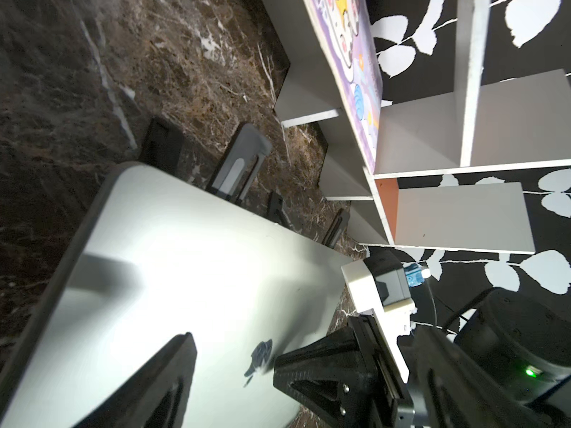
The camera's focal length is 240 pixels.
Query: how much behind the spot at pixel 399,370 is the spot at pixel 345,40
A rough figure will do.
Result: by 81 mm
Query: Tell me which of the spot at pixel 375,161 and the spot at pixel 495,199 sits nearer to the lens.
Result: The spot at pixel 375,161 is nearer.
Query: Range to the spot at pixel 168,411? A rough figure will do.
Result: Estimated at 83 mm.
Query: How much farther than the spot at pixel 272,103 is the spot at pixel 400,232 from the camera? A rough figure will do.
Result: The spot at pixel 400,232 is 196 mm farther back.
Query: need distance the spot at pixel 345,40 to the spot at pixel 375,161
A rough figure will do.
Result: Around 180 mm.
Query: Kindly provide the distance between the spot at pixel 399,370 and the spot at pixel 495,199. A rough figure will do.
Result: roughly 497 mm
